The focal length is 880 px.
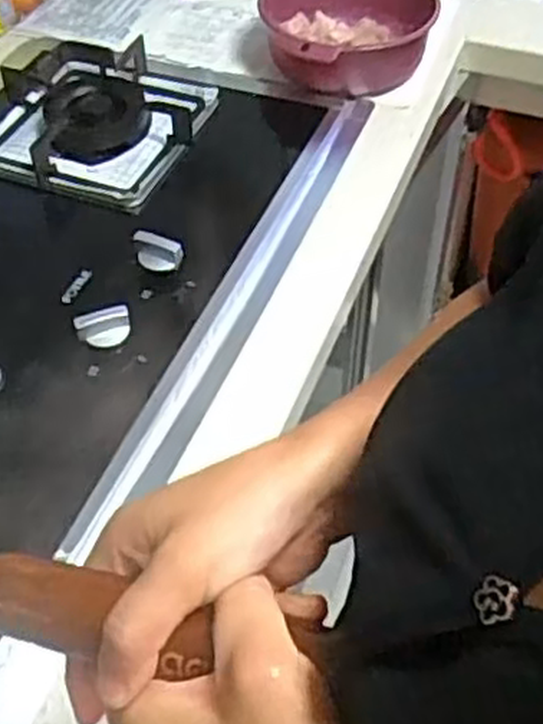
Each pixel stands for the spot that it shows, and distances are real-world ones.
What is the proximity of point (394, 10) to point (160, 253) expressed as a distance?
51.5cm

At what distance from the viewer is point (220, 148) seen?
0.937 meters

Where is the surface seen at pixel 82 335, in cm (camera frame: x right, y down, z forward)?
(-15.5, -2.3, 72.3)

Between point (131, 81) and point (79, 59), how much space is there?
0.068 m

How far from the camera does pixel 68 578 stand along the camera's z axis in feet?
1.122

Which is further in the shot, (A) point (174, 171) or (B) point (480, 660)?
(A) point (174, 171)

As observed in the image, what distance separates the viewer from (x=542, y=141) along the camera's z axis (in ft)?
4.508

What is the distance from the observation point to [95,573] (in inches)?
13.61

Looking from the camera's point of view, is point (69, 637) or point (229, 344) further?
point (229, 344)

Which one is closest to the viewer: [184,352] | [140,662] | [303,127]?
[140,662]

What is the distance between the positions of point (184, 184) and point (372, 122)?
0.730ft

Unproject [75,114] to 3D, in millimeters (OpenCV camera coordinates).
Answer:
(-205, -259, 889)

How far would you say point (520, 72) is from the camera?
42.54 inches

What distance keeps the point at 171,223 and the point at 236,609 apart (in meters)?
0.616

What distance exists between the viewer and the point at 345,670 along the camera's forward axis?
322 mm

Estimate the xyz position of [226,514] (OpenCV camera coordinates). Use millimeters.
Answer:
(-17, 54, 329)

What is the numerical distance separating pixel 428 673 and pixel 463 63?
3.003 feet

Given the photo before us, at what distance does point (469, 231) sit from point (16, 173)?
0.871 m

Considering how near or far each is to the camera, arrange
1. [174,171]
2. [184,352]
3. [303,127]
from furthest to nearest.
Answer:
[303,127], [174,171], [184,352]

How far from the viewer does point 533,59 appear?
107.1cm

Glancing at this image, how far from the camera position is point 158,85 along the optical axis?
974mm

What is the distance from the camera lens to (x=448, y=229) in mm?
1435
